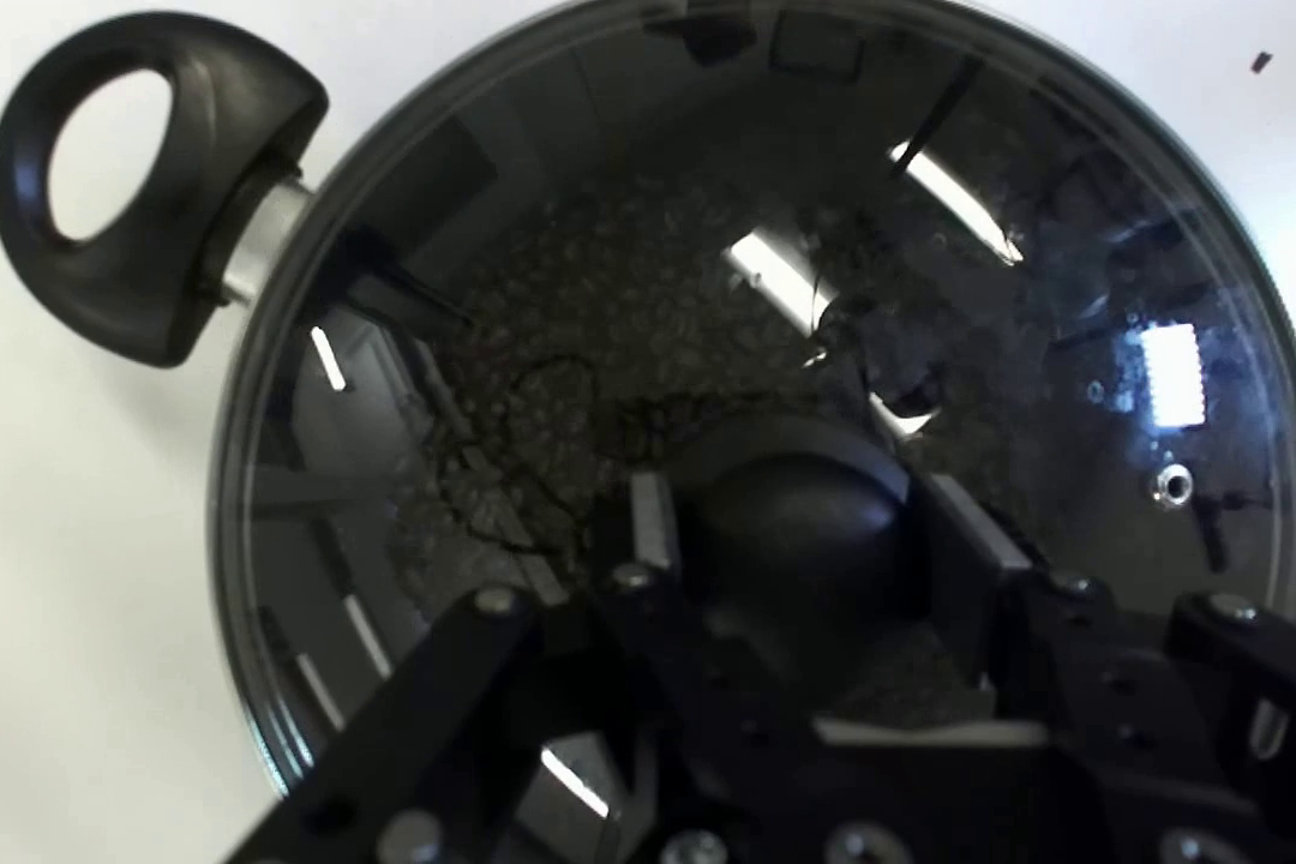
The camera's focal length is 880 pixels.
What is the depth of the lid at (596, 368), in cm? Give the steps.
Actual size ≈ 24.6 cm
Endpoints: (226, 427), (1260, 263)
Size in the image = √((1260 − 226)² + (427 − 263)²) = 1047 px
Distance from the camera = focal length × actual size ÷ size in the image = 880 × 24.6 ÷ 1047 = 20.7 cm
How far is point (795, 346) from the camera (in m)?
0.214
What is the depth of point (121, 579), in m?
0.312
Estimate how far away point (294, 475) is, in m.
0.213
